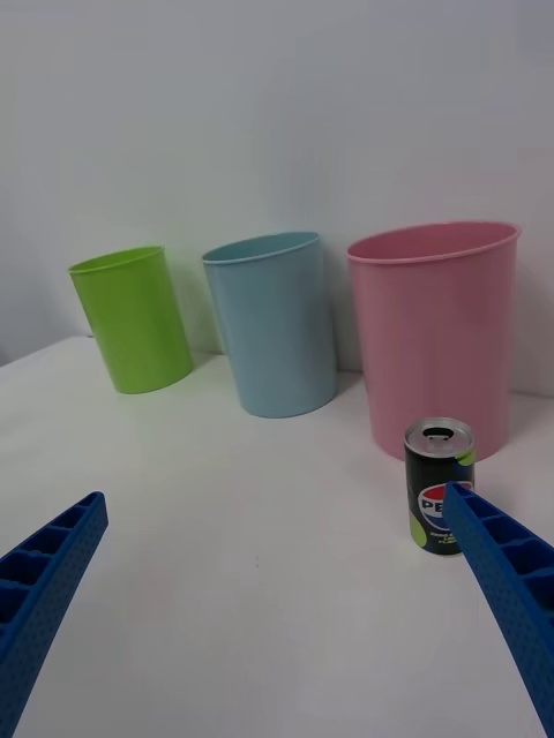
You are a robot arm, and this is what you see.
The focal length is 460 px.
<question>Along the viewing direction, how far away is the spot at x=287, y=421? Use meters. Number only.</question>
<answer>0.613</answer>
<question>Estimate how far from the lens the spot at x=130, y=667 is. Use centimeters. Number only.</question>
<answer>33.3</answer>
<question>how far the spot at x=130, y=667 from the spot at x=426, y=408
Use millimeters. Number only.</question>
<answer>338</answer>
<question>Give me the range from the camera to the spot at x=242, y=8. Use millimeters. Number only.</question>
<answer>566</answer>
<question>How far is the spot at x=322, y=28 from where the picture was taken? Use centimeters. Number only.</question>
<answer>52.1</answer>
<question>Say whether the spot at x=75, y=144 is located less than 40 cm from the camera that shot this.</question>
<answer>No</answer>
